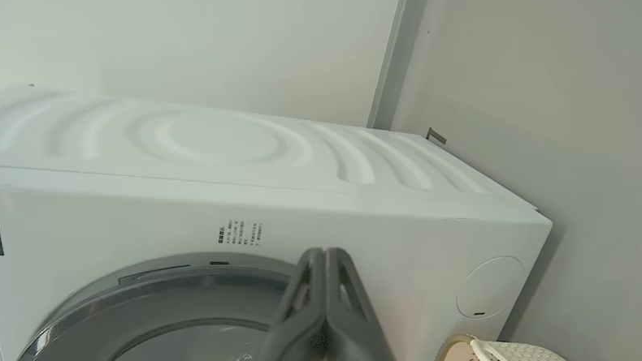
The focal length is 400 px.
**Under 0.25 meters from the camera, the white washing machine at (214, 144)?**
no

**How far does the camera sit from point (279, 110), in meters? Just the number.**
0.992

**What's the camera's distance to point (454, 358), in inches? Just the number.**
20.3

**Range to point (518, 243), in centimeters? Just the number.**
48.8

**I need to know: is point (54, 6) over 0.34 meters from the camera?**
yes

